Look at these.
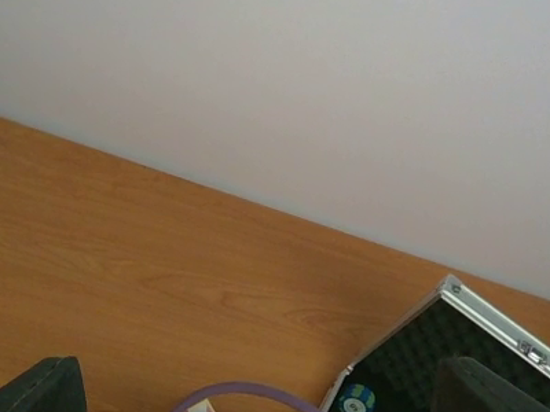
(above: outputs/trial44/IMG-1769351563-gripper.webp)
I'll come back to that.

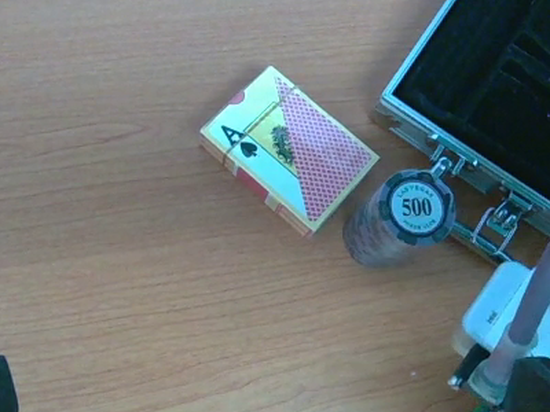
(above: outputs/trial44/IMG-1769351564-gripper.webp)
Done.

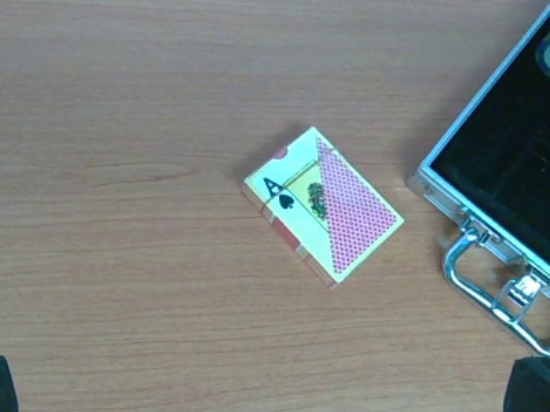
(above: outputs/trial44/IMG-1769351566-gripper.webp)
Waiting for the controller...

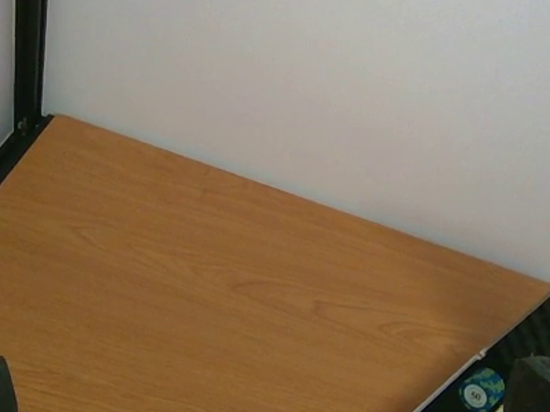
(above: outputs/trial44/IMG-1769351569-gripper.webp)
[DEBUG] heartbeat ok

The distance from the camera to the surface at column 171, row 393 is 537 mm.
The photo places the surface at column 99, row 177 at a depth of 708 mm.
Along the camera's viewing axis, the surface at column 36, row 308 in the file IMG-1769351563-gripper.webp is 588 mm out.
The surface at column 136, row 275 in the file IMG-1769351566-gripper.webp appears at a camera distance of 344 mm.
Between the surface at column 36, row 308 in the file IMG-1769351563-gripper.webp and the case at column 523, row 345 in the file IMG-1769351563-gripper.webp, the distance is 506 mm.
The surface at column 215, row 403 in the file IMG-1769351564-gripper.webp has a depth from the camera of 295 mm.
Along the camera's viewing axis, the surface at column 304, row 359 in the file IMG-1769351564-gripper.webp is 309 mm out.
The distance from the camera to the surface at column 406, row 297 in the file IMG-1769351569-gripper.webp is 752 mm.
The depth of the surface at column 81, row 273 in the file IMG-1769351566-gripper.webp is 340 mm.
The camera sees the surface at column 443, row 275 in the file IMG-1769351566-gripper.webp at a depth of 368 mm.
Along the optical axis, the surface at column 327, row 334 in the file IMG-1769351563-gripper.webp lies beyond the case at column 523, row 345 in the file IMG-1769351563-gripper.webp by 228 mm.
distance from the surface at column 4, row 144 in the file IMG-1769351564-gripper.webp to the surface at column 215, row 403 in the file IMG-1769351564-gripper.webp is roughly 199 mm
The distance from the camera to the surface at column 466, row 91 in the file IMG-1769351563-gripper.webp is 730 mm.
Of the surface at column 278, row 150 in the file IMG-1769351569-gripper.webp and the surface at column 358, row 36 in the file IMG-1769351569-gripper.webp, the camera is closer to the surface at column 358, row 36 in the file IMG-1769351569-gripper.webp.
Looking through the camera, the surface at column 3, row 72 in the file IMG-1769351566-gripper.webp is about 377 mm away.
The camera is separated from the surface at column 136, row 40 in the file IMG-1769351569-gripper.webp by 695 mm.
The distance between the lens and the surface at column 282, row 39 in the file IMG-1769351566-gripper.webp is 416 mm.
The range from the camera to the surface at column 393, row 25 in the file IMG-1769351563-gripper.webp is 666 mm.
